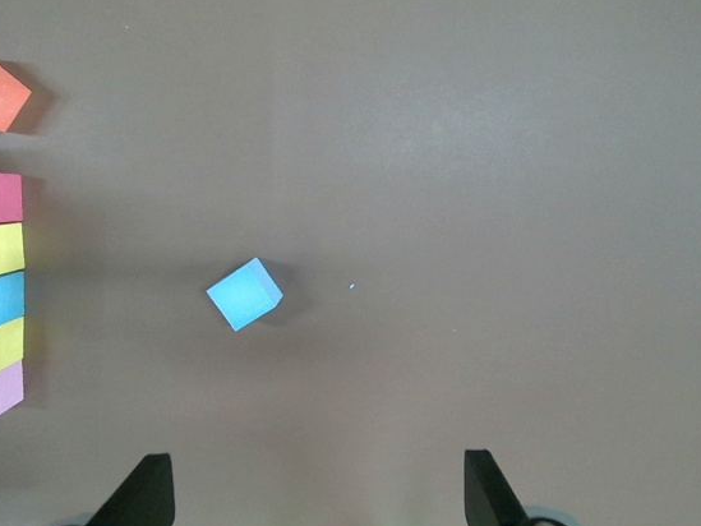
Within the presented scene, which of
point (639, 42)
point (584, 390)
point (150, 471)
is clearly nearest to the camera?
point (150, 471)

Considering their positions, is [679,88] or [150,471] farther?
[679,88]

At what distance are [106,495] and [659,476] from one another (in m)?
0.781

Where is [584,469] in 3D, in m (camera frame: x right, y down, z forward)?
(0.324, 0.286, 0.669)

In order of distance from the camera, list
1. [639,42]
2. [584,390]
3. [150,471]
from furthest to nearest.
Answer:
[584,390]
[639,42]
[150,471]

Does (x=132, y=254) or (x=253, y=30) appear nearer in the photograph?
(x=253, y=30)

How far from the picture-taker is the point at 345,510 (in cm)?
68.7

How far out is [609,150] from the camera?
60.3 centimetres

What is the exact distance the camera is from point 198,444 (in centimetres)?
67.7

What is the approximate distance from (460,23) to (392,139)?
0.503ft

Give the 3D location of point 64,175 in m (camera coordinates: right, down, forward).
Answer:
(-0.361, -0.110, 0.624)

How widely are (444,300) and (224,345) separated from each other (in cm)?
29.7

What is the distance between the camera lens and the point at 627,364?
64.4cm

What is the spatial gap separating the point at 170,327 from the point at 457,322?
378 millimetres

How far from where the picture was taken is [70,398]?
671mm

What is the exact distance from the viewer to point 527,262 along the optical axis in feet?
2.055

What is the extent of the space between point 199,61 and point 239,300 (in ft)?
0.953

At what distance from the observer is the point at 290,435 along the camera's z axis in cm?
67.2

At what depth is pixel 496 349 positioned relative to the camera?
0.645m

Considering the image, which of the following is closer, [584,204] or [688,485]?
[584,204]

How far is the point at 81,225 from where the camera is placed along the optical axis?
2.077 feet

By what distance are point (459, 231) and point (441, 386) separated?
20.7cm

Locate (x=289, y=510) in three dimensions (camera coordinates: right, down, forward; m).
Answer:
(-0.087, 0.353, 0.690)
